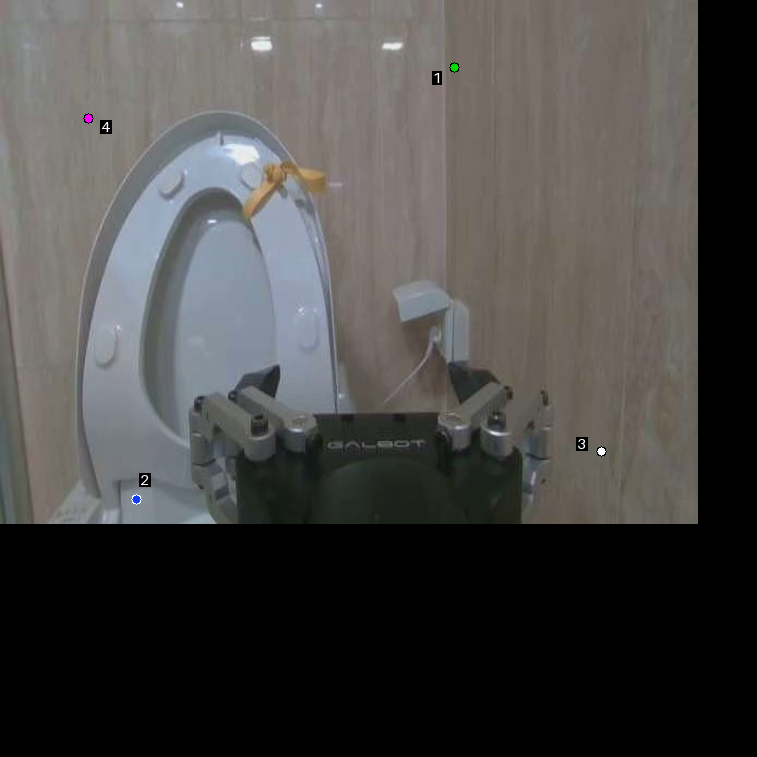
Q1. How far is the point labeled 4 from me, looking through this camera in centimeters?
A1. About 81.9 cm.

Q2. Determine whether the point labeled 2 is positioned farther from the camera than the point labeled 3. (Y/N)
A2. Y.

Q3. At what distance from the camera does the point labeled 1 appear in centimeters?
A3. About 81.6 cm.

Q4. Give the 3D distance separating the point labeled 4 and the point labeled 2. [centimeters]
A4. About 65.9 cm.

